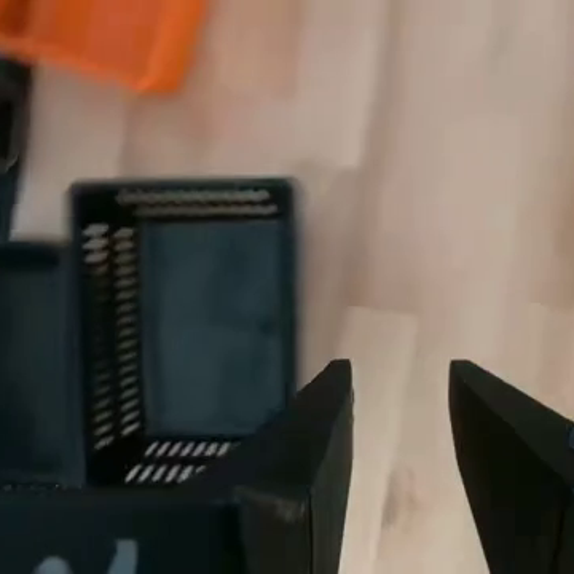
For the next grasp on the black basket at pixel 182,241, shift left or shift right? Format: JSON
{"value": "left"}
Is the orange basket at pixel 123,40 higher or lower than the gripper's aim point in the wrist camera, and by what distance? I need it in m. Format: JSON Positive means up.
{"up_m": 0.09}
